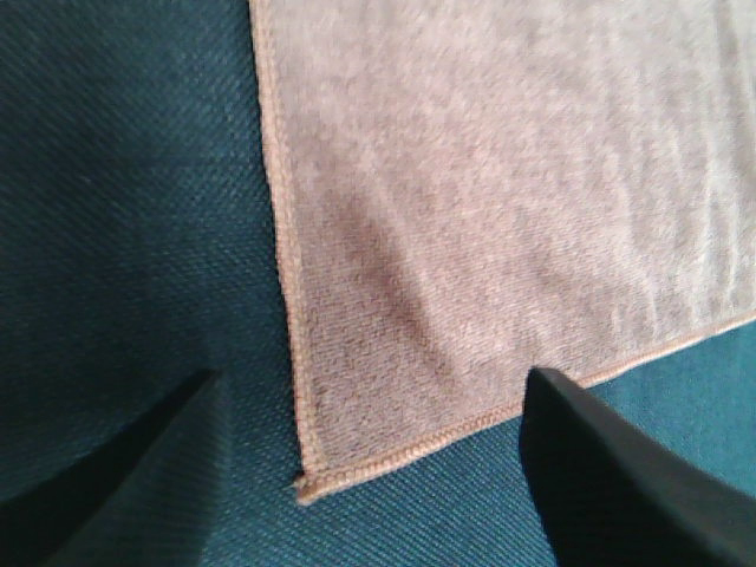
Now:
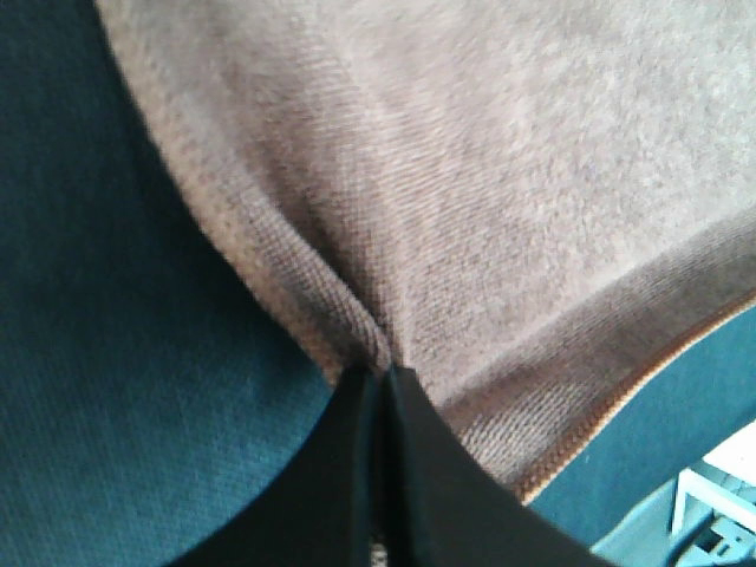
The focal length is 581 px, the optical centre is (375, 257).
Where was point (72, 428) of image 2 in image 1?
out of view
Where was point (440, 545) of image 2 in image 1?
on the gripper
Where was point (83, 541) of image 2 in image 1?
out of view
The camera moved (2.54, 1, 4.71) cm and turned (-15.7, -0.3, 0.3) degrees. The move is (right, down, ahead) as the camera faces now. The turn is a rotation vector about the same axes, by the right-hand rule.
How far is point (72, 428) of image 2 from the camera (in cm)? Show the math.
Match in image 1: out of view, so can't triangulate
Depth ≈ 11.3 cm
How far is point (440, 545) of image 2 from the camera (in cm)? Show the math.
Match in image 1: it moves with the camera, so can't triangulate
Depth ≈ 6.2 cm
